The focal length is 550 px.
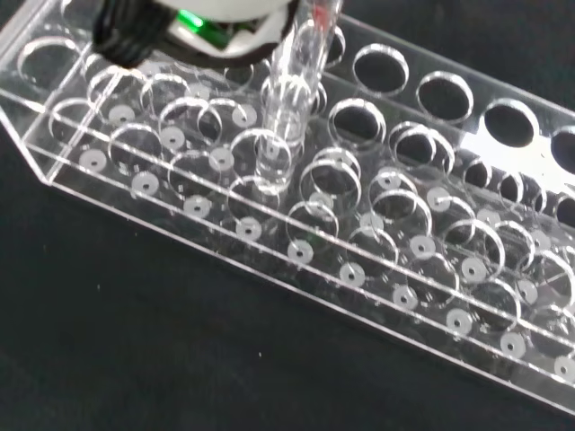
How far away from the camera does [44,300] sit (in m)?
0.217

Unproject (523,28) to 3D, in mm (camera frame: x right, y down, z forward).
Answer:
(126, -102, 299)

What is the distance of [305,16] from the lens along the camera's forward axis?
0.464 ft

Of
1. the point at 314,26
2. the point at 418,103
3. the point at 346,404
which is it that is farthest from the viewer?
the point at 346,404

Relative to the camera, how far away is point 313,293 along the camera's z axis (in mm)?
230

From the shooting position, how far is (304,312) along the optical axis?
0.228 meters

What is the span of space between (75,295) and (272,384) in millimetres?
86

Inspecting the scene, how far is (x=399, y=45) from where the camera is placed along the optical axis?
0.193 meters

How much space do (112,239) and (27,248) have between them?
0.108 ft

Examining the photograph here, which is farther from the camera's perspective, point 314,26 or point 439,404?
point 439,404

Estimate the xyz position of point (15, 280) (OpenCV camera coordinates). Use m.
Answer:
(-0.108, 0.025, 0.218)

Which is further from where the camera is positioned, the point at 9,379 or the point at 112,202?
the point at 112,202

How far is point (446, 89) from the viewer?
278 mm

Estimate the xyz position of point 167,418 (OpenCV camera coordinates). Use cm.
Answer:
(-4.6, 7.6, 20.7)

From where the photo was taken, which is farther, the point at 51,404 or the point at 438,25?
the point at 438,25

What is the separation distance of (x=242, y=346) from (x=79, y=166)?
0.304ft

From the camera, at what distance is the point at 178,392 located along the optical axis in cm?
21.1

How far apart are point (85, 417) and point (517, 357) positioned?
0.171 meters

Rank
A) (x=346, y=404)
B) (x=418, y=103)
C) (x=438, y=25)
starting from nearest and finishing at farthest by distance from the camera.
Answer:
1. (x=418, y=103)
2. (x=346, y=404)
3. (x=438, y=25)

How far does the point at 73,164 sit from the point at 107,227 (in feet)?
0.121

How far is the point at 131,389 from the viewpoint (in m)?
0.209

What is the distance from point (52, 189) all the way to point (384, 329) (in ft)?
0.494

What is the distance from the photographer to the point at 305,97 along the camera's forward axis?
0.556 ft
